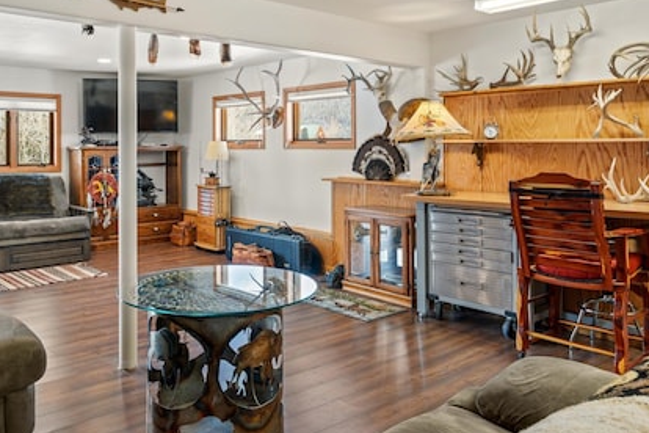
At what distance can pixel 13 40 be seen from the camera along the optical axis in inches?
215

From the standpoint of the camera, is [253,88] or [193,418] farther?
[253,88]

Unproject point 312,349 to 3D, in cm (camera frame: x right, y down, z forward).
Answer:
(-9, 91, 404)

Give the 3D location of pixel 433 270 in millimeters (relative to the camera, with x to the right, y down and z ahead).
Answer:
(849, 424, 4723)

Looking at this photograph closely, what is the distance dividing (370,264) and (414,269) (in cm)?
52

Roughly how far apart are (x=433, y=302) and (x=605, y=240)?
1.69m

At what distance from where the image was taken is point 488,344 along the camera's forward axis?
423cm

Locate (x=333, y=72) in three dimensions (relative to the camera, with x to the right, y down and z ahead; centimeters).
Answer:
(8, -155, 630)

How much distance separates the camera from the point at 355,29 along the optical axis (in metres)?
4.83

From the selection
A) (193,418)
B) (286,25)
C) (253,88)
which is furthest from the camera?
(253,88)

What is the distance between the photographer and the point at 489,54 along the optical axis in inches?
200

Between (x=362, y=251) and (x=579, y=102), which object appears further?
(x=362, y=251)

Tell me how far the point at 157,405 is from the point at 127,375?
97 cm

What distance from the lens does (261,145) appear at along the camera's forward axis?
7344mm

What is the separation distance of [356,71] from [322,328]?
2.80m

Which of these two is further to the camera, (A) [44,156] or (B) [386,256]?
(A) [44,156]

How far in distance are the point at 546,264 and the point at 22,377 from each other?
2927 millimetres

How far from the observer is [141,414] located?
9.64 feet

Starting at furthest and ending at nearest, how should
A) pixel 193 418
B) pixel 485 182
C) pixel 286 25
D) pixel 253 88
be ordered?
pixel 253 88 > pixel 485 182 > pixel 286 25 > pixel 193 418

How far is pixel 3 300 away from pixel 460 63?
4.63 meters

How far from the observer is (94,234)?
773 cm

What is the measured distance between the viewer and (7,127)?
735 cm

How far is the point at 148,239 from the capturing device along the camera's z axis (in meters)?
8.29
